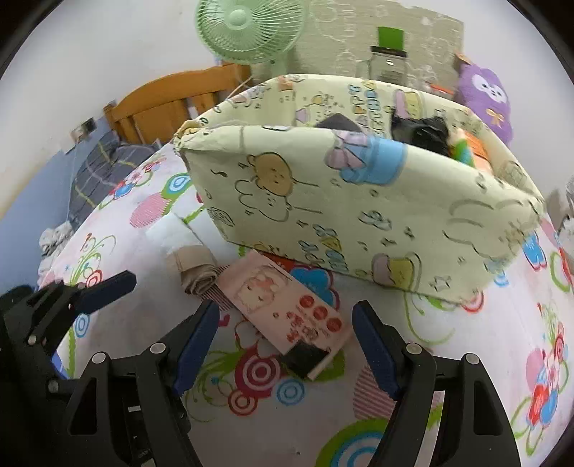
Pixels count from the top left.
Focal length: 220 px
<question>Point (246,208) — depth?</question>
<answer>I'd say 0.120 metres.</answer>
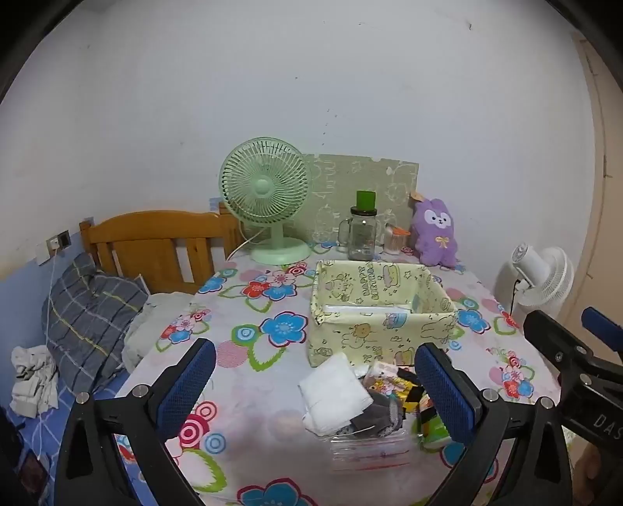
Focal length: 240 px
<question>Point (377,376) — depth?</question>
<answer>I'd say 0.244 metres.</answer>
